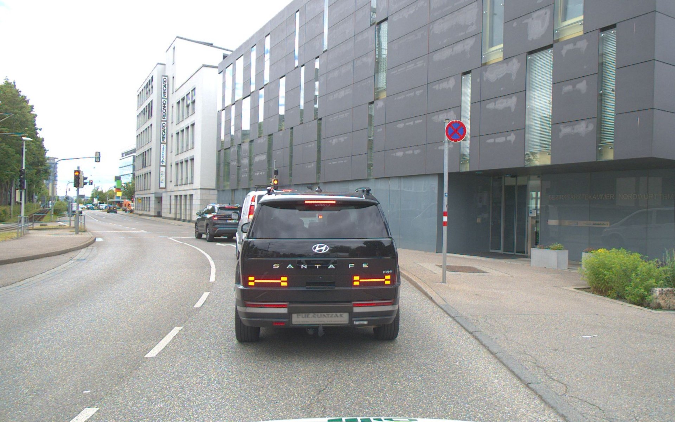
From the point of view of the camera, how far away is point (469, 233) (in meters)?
21.3

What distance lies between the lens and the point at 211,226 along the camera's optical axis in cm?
2526

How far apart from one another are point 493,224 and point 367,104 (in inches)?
298

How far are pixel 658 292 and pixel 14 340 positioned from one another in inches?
377

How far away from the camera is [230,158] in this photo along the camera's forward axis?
46.3 m

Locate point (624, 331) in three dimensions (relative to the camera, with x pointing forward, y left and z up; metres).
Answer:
(7.12, -3.53, -1.48)

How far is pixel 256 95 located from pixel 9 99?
28486 mm

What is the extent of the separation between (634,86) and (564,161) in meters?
2.59

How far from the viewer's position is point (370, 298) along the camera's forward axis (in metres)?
5.82

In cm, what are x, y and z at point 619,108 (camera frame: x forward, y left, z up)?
(1385, -675, 230)

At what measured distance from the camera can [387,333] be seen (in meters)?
6.46

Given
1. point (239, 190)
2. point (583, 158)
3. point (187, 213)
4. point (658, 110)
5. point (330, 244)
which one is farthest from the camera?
point (187, 213)

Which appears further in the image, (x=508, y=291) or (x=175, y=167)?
(x=175, y=167)

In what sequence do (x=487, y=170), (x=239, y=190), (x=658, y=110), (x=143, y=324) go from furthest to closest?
(x=239, y=190), (x=487, y=170), (x=658, y=110), (x=143, y=324)

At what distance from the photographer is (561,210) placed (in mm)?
19137

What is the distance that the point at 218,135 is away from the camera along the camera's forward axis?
55.5 metres

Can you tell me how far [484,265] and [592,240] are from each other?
5003mm

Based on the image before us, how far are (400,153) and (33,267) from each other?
1355 centimetres

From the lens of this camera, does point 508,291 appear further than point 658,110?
No

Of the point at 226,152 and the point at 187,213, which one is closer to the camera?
the point at 226,152

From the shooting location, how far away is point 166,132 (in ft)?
235

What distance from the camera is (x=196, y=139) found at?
5697 cm

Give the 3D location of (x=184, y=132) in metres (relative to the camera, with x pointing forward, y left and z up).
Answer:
(61.94, 17.26, 7.77)
